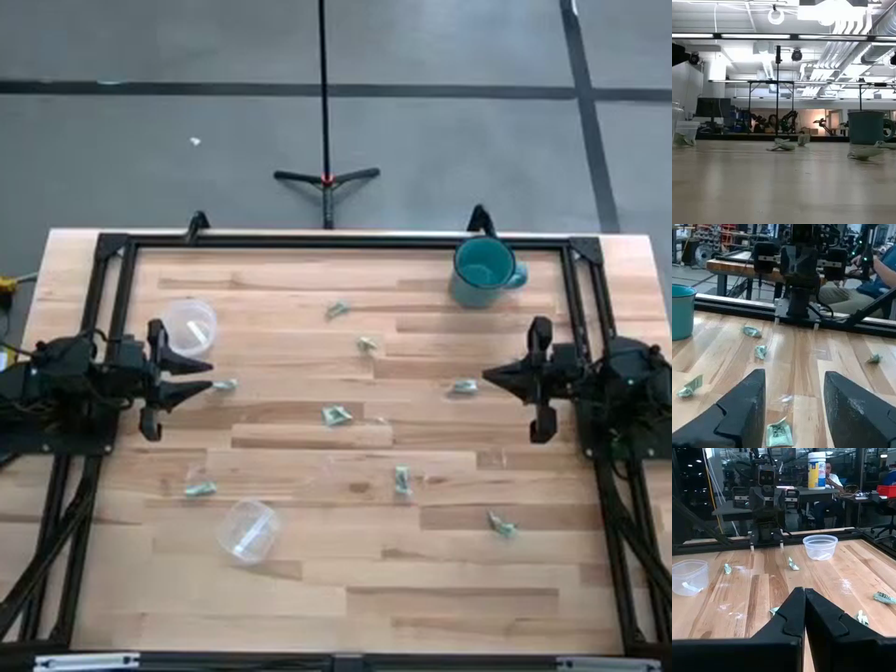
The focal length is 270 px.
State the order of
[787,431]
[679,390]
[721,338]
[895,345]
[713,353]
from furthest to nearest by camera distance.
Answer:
[895,345], [721,338], [713,353], [679,390], [787,431]

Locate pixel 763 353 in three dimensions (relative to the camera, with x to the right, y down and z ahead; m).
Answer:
(-0.041, 0.036, 0.554)

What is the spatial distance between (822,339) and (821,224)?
263 mm

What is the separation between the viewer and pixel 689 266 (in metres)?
5.255

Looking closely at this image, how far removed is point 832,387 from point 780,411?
311 mm

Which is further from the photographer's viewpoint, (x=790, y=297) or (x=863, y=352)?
(x=790, y=297)

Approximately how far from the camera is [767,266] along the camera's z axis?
1.907ft

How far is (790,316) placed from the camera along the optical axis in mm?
745

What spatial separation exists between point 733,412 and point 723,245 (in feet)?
16.861

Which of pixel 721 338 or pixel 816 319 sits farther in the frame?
pixel 816 319

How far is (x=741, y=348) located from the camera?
56.8 centimetres

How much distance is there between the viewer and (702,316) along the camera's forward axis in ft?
2.356

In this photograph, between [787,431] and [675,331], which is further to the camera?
[675,331]

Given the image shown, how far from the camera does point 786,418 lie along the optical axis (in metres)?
0.377

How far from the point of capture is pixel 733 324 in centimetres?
70.0

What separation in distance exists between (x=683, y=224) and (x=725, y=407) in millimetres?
5635

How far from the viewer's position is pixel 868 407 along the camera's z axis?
7.5 centimetres

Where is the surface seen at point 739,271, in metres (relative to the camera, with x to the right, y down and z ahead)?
(-0.273, -0.397, 1.689)

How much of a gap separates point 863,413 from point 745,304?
2.496ft

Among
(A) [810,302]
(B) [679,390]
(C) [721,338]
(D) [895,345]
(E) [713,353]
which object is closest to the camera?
(B) [679,390]

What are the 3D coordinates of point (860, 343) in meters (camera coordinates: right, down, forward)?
(0.190, 0.019, 0.688)

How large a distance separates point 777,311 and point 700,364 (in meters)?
0.335

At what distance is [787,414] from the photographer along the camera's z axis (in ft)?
1.269
